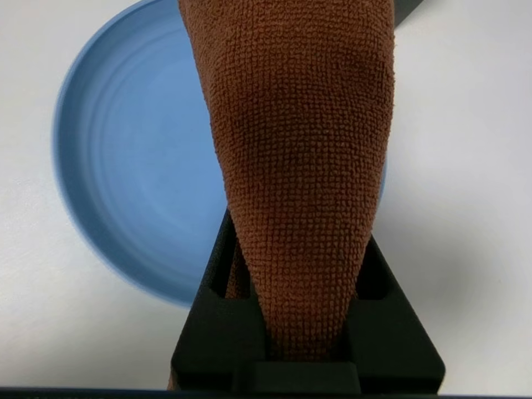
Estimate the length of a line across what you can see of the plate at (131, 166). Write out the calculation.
Actual size ≈ 16.2 cm
Edge pixels: (106, 23), (164, 299)
Size in the image = √((164 − 106)² + (299 − 23)²) = 282 px
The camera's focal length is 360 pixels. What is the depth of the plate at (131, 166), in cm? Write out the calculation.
Distance from the camera = focal length × actual size / size in the image = 360 × 16.2 / 282 = 20.7 cm
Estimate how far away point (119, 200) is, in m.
0.219
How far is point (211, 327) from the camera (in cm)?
7.1
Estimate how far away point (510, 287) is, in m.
0.291
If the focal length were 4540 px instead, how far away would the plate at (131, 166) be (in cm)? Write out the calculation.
Distance from the camera = focal length × actual size / size in the image = 4540 × 16.2 / 282 = 260.8 cm
